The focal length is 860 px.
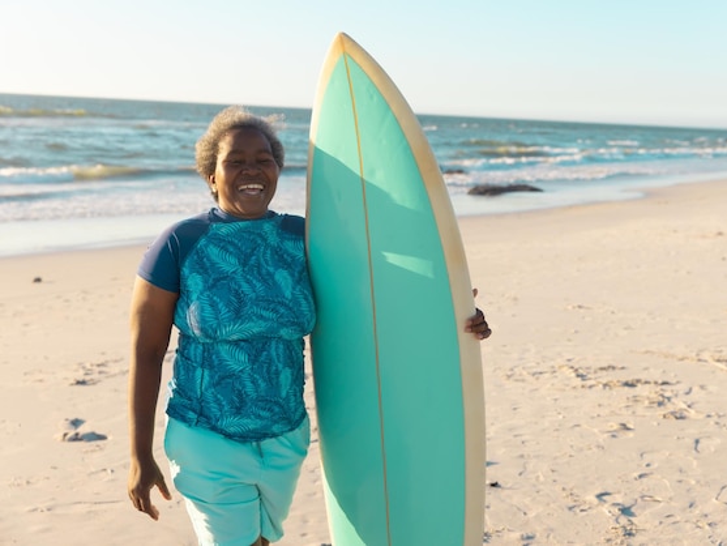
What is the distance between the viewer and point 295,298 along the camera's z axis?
2.06 metres

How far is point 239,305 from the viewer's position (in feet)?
6.40

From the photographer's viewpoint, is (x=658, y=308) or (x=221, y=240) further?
(x=658, y=308)

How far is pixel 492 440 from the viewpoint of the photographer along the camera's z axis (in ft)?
12.5

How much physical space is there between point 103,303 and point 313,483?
358 cm

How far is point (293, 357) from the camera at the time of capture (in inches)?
80.8

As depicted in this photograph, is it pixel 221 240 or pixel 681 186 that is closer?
pixel 221 240

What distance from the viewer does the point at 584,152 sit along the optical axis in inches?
1286

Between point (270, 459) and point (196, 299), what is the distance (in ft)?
1.34

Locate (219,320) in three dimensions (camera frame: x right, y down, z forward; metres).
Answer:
(-0.32, 0.11, 1.93)

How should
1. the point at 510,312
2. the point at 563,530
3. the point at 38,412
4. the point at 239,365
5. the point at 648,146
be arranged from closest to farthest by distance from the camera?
1. the point at 239,365
2. the point at 563,530
3. the point at 38,412
4. the point at 510,312
5. the point at 648,146

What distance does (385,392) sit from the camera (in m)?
2.35

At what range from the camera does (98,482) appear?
11.3 feet

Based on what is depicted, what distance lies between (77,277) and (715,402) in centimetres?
528

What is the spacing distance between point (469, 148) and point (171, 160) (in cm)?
1426

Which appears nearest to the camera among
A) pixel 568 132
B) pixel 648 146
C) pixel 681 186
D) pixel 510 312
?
pixel 510 312

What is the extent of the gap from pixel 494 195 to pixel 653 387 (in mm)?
11164

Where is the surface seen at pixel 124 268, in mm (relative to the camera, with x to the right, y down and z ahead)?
(-2139, -41, 7777)

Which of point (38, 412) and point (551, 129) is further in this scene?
point (551, 129)

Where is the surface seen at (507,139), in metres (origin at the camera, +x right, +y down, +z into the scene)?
(6.76, -6.30, 40.59)

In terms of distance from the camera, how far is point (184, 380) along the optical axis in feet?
6.53

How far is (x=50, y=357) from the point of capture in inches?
203

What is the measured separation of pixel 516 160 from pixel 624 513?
25232mm
